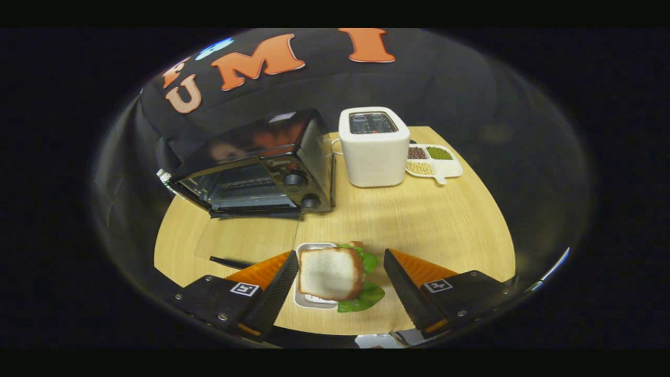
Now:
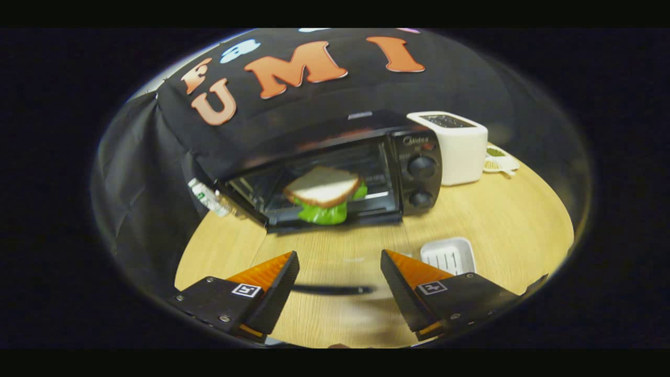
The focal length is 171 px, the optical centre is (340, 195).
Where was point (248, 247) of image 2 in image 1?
[201, 227]
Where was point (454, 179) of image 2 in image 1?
[365, 182]
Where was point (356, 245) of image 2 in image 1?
[268, 233]
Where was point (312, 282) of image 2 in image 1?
[238, 259]
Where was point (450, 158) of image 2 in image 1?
[358, 164]
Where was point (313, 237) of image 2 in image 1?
[241, 223]
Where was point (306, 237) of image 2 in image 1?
[237, 223]
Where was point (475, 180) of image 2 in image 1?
[392, 184]
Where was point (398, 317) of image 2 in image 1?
hidden
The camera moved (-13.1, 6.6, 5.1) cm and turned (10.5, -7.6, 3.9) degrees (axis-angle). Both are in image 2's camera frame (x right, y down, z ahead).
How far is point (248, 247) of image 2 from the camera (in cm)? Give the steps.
In image 1: (201, 227)
Lens distortion: too large to triangulate
Depth ≈ 36.1 cm
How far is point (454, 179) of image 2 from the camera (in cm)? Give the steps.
In image 1: (365, 182)
Lens distortion: too large to triangulate
Depth ≈ 29.2 cm
